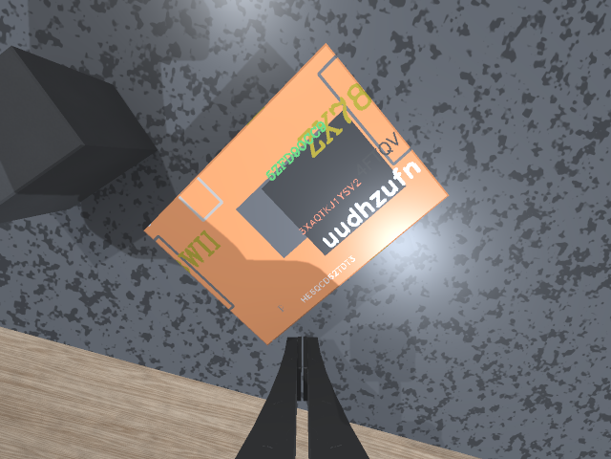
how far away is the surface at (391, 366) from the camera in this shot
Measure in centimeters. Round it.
Approximately 21 cm.

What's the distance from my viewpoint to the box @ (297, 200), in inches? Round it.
It's roughly 4 in from the lens.

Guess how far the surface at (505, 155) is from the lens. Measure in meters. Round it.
Estimated at 0.18 m.

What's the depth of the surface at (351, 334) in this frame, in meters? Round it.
Estimated at 0.21 m.

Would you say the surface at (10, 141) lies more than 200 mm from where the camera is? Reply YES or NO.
NO

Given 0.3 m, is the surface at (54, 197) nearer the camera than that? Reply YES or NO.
YES

